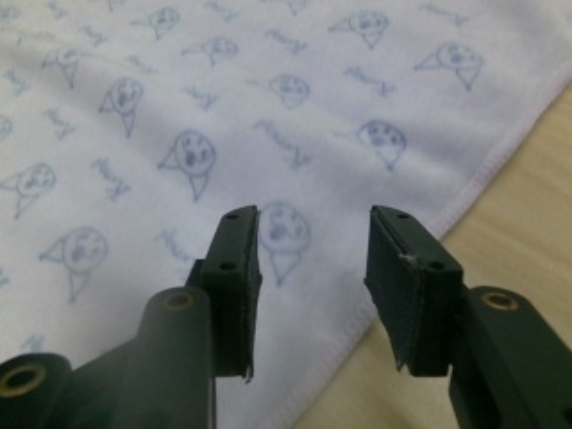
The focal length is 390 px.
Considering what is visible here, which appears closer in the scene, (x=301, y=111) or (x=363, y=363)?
(x=363, y=363)

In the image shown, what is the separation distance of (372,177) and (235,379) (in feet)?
0.282

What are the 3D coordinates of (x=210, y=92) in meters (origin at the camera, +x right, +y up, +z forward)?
(-0.039, 0.063, 0.198)

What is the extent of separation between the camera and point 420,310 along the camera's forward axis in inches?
2.84

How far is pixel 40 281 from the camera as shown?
158 mm

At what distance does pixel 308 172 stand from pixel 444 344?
0.323 feet

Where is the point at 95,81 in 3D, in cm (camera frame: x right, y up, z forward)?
(-10.7, 7.5, 21.6)

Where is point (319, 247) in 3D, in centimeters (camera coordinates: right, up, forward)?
(1.1, -1.1, 13.4)

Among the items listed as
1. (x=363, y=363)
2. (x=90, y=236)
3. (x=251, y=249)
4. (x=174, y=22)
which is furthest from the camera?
(x=174, y=22)

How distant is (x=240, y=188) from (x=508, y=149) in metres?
0.109

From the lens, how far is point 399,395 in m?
0.121

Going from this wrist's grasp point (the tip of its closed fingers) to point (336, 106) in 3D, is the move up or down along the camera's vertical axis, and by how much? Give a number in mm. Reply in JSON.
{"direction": "up", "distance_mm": 56}

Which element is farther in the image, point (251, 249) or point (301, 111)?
point (301, 111)

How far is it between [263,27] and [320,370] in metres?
0.189

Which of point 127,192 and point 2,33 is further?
point 2,33

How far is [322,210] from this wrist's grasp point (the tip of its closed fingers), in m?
0.034

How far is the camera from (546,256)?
0.130 metres

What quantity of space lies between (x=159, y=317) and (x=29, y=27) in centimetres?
29.2

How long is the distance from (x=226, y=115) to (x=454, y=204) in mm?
109

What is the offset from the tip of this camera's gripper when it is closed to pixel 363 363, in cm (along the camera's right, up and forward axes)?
(1.7, -3.9, 0.6)

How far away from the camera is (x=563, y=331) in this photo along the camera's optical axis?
0.387 feet

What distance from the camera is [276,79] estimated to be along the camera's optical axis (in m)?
0.195

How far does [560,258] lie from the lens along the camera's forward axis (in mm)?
130

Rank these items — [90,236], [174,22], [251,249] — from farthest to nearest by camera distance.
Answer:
[174,22], [90,236], [251,249]

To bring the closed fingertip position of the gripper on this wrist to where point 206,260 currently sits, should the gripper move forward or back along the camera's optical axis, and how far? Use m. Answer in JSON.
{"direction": "back", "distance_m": 0.034}

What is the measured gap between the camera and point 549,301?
4.84 inches

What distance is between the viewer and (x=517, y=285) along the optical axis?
127 mm
